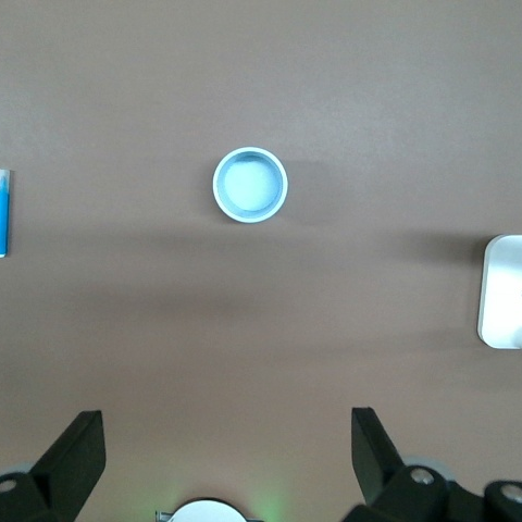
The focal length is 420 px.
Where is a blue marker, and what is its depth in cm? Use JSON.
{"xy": [1, 212], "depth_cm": 61.7}
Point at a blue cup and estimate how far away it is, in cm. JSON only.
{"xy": [250, 184], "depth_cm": 59.5}
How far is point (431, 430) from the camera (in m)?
0.663
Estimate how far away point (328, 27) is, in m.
0.553
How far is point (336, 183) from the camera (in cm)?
59.4
